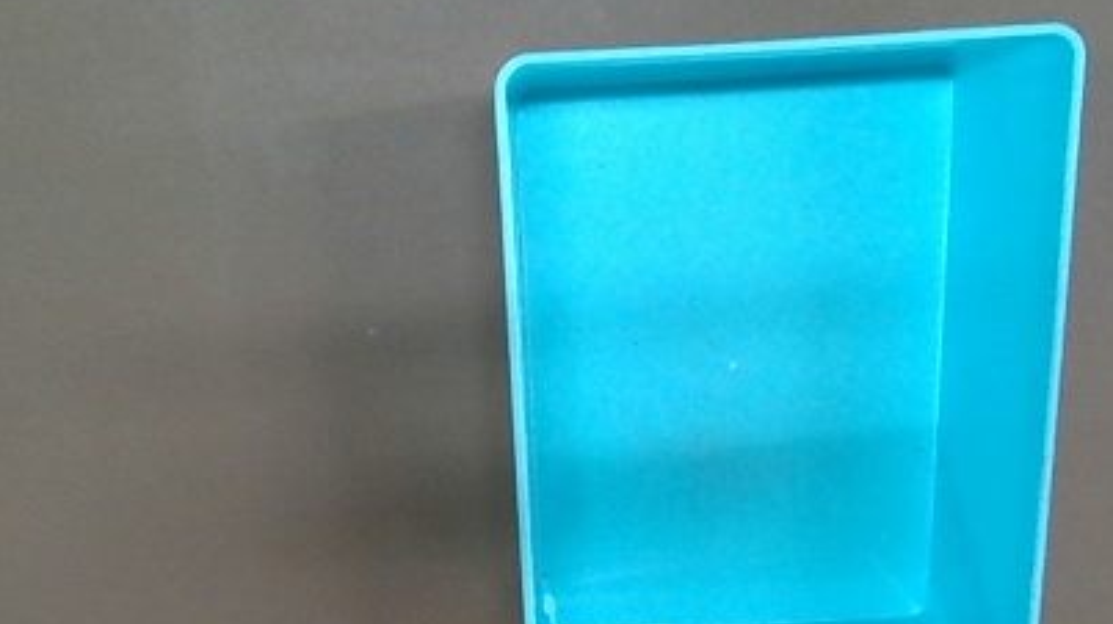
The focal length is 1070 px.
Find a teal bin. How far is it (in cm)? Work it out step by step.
Pixel: (788, 252)
Opposite edges: (515, 403), (1055, 374)
Size in pixels = sqrt((1055 - 515)**2 + (403 - 374)**2) = 541 px
Real size ~ 25.6 cm
Depth = focal length * real size / size in pixels = 1070 * 25.6 / 541 = 50.6 cm
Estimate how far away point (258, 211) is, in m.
0.544
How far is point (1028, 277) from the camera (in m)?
0.477
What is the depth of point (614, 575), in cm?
59.6
